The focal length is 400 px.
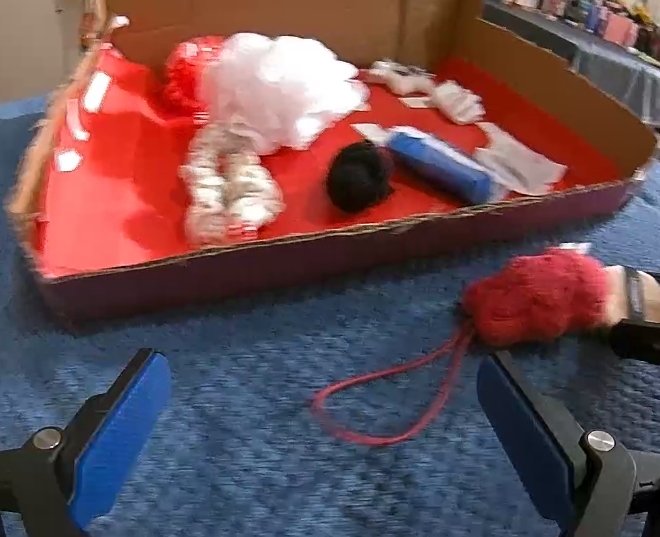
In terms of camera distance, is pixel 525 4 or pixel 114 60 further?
pixel 525 4

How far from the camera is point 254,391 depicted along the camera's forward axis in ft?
0.469

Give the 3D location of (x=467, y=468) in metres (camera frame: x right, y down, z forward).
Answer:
(0.050, 0.073, 0.127)

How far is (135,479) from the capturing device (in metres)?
0.112

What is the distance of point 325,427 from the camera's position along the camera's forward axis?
0.136 m

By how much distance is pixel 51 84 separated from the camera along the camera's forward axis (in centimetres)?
102.2

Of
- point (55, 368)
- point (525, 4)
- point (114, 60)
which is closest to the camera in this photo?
point (55, 368)

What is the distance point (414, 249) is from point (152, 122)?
0.202 metres

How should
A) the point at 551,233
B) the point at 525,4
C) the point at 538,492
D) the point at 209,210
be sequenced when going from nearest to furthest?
the point at 538,492 < the point at 209,210 < the point at 551,233 < the point at 525,4

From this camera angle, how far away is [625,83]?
2.593 ft

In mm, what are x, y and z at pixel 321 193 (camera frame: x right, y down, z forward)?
(-4, -41, 219)

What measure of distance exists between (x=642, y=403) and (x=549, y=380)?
5.8cm

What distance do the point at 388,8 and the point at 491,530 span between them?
0.408 metres

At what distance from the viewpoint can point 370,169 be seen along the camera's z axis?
0.640 ft

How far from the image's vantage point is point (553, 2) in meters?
1.060

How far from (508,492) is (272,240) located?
12.6 centimetres

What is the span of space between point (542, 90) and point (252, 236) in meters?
0.281

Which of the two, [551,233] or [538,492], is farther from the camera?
[551,233]

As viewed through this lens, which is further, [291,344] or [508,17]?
[508,17]

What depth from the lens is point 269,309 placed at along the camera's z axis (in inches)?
6.59

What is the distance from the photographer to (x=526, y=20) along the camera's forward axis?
2.717ft

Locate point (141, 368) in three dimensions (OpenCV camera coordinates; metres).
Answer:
(-0.049, 0.027, 0.096)

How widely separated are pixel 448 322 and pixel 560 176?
16.6cm
